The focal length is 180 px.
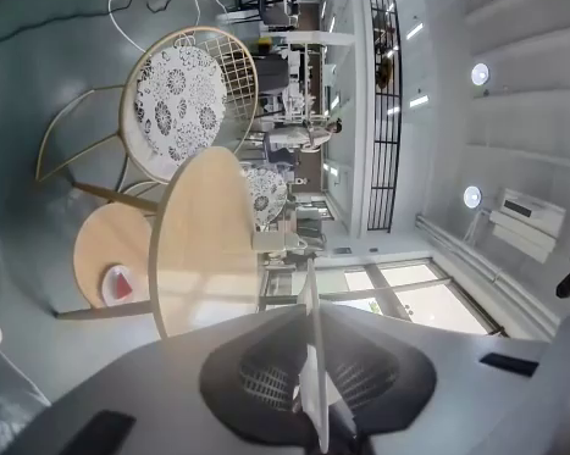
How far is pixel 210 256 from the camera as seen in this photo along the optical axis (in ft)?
1.21

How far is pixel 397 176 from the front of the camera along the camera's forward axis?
4.19 m

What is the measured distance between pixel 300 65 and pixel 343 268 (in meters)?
4.98

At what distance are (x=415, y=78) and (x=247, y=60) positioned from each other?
17.632ft

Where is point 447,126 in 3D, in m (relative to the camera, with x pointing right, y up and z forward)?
(4.066, 2.590, 3.199)

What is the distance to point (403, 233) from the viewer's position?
4460 mm

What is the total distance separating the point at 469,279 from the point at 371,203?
2.98 meters

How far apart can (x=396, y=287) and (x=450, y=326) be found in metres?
1.26

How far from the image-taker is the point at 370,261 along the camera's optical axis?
3881 mm

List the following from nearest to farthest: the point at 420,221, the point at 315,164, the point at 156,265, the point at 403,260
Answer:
1. the point at 156,265
2. the point at 403,260
3. the point at 420,221
4. the point at 315,164

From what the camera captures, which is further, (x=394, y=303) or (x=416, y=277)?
(x=416, y=277)

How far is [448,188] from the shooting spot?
378.2cm

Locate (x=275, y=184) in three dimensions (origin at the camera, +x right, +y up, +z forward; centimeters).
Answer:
(-5.6, 23.4, 99.8)

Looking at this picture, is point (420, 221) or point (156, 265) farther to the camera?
point (420, 221)

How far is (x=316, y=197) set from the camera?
6302mm

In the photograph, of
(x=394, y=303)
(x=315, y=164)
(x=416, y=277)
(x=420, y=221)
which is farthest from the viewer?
(x=315, y=164)

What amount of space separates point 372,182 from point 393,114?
74.71 inches

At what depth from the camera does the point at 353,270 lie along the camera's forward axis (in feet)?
12.65

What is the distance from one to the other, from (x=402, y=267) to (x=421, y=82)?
4.82 metres

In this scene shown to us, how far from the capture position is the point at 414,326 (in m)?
0.06

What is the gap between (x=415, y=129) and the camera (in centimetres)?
370.2

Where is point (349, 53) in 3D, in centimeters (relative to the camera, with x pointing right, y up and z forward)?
(145.0, 434.9, 326.9)

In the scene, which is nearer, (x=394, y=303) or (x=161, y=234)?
(x=161, y=234)
